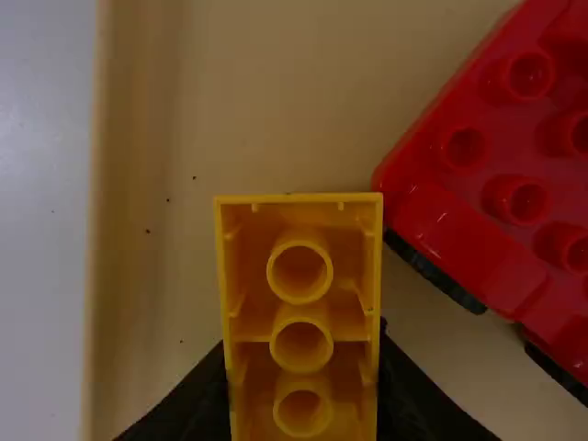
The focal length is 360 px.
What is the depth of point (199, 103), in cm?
8.7
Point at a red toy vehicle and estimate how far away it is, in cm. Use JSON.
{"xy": [488, 184], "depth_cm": 6.9}
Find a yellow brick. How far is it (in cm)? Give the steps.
Location: (301, 221)
Endpoints: (222, 316), (379, 316)
Apparent size = 379 - 222 = 157 px
Physical size ~ 3.3 cm
Depth = focal length * physical size / apparent size = 360 * 3.3 / 157 = 7.6 cm
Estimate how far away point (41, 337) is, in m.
0.103
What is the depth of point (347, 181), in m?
0.091
